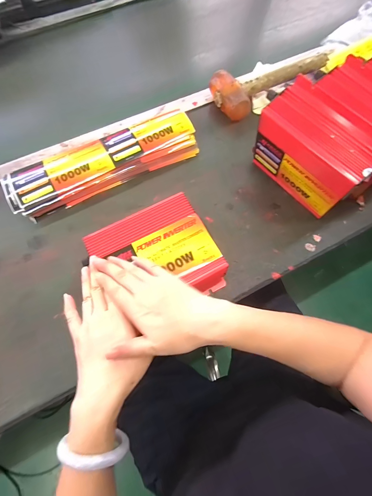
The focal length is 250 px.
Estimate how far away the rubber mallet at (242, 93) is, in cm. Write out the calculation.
Edge pixels: (209, 86), (325, 64)
Physical size: about 26.2 cm
Size in the image = sqrt((325 - 209)^2 + (86 - 64)^2) = 118 px
Distance = focal length * physical size / size in the image = 250 * 26.2 / 118 = 55.5 cm
